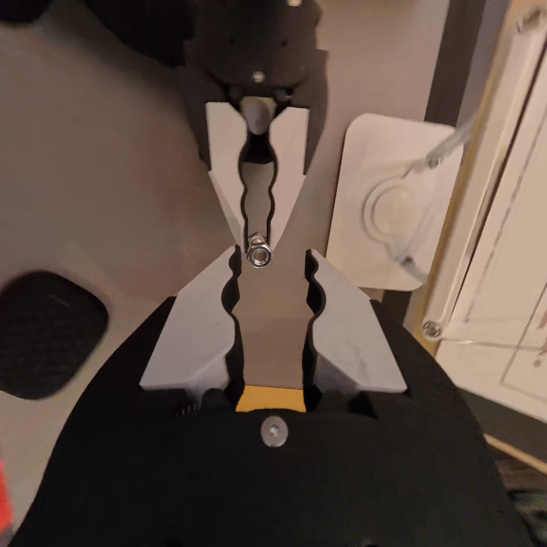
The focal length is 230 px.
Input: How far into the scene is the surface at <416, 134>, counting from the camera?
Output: Maybe 30 centimetres.
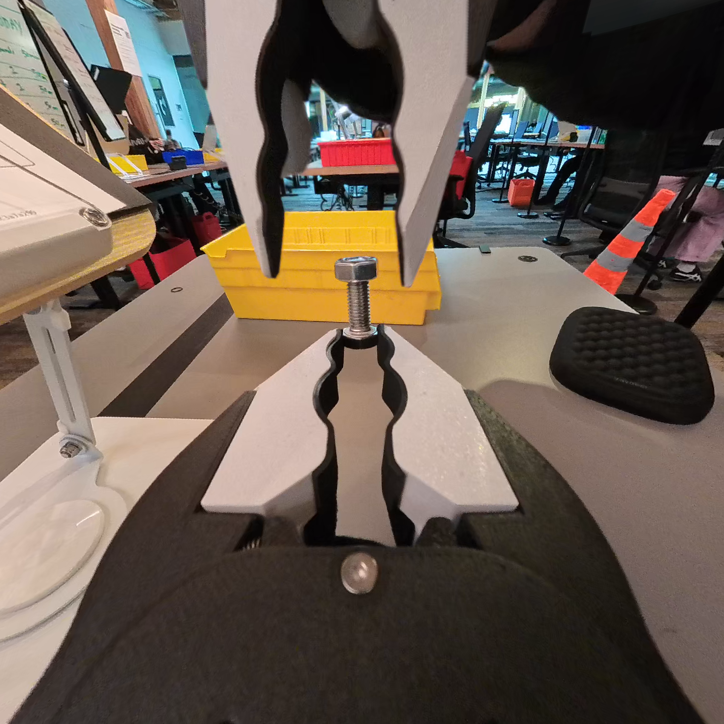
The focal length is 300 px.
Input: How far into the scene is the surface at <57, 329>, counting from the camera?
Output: Maybe 17 centimetres.
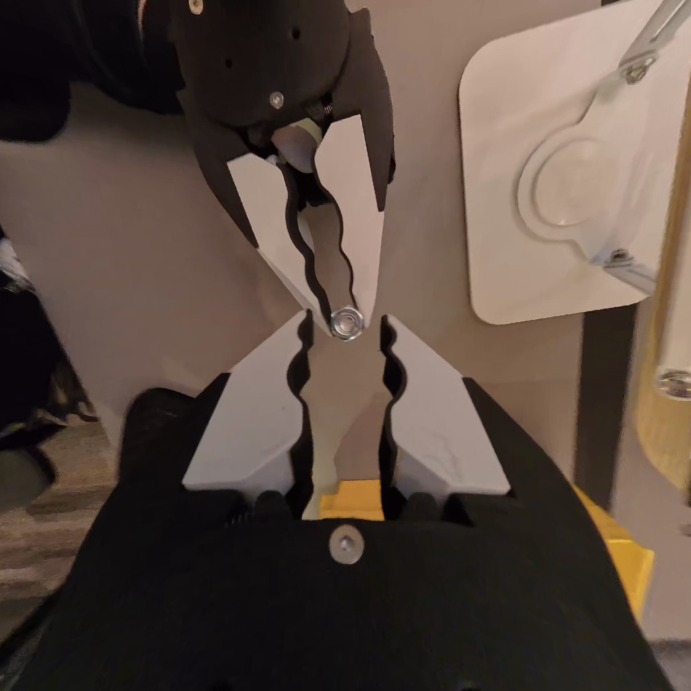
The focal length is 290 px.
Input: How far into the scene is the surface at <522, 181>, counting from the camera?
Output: Maybe 25 centimetres.
